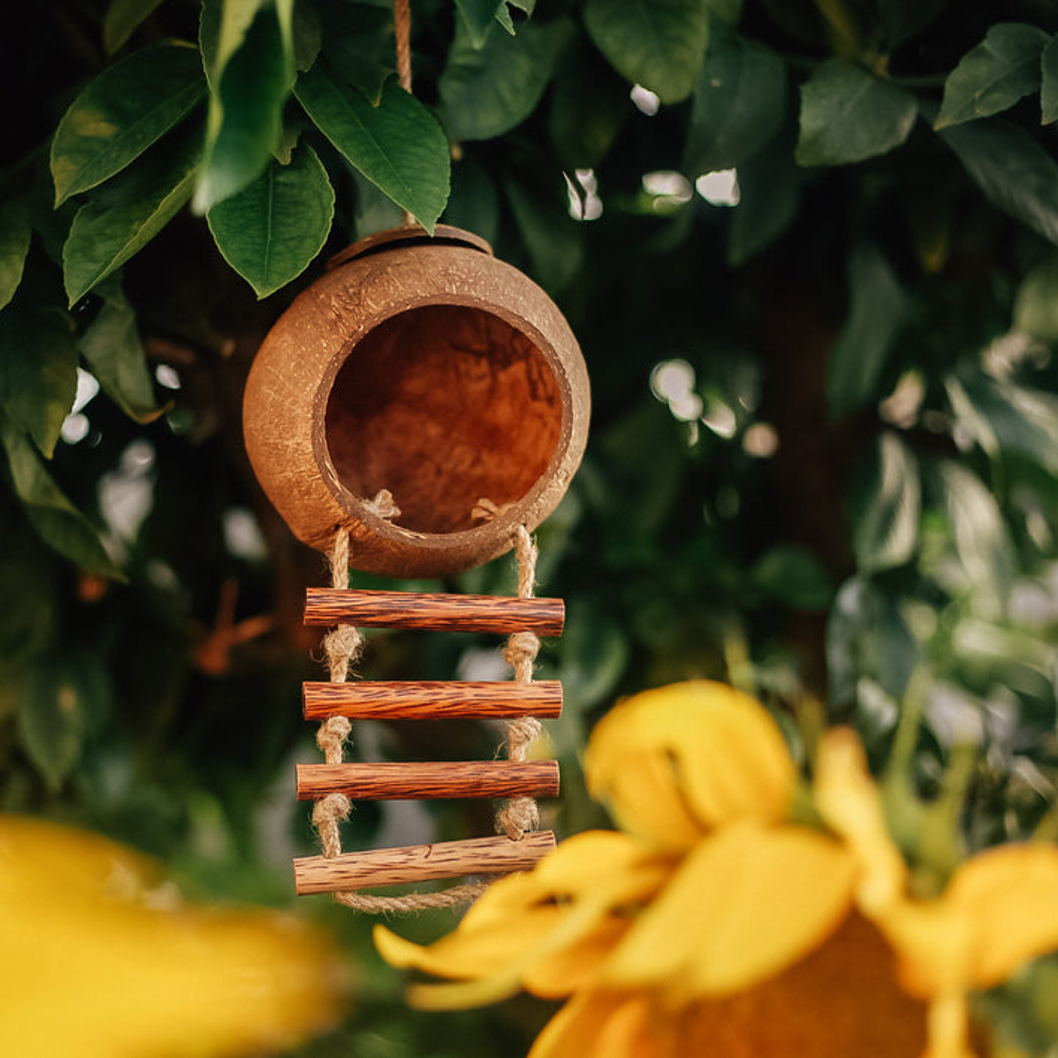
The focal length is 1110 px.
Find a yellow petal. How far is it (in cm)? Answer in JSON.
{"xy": [536, 924], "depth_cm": 31.0}
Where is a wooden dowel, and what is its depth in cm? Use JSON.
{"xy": [419, 862], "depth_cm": 37.7}
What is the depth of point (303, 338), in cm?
38.6
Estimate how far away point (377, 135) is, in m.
0.359
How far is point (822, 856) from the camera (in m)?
0.267
